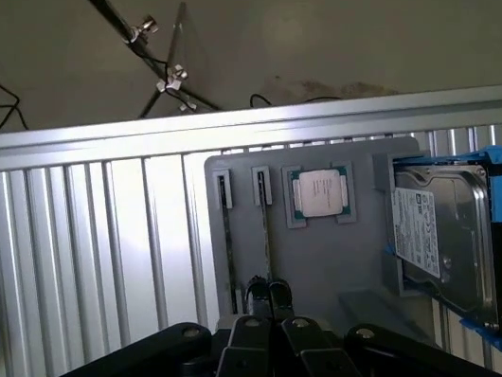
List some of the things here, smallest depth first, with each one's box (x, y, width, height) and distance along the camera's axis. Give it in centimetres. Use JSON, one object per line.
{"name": "CPU processor", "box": [290, 167, 60, 52], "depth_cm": 34.3}
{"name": "gray plastic tray", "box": [205, 137, 215, 185], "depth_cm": 35.7}

